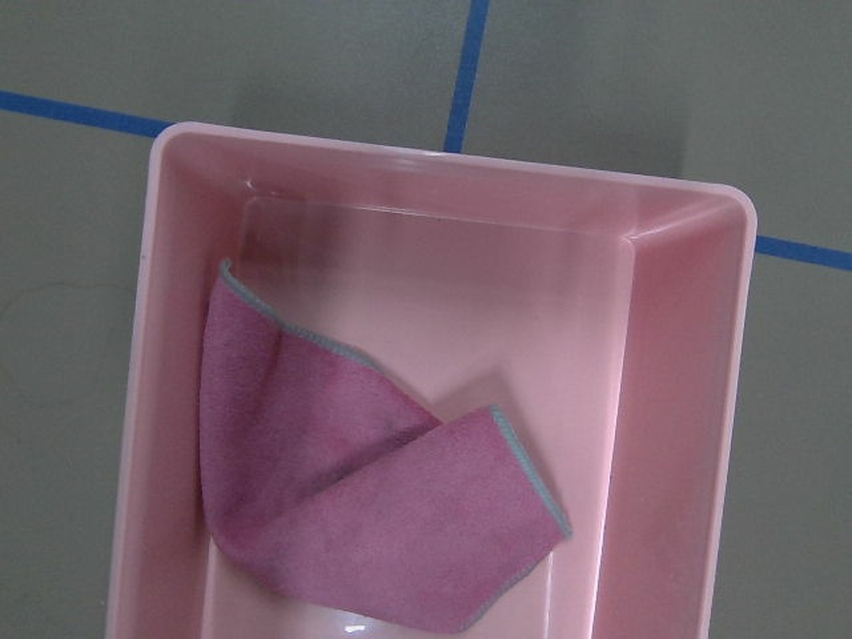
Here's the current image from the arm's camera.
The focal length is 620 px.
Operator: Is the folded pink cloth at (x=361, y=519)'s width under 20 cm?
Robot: yes
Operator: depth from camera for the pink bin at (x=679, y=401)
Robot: 29.0 cm
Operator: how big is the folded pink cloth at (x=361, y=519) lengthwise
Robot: 19.8 cm
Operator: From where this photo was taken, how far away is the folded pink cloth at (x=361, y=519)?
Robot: 31.8 cm
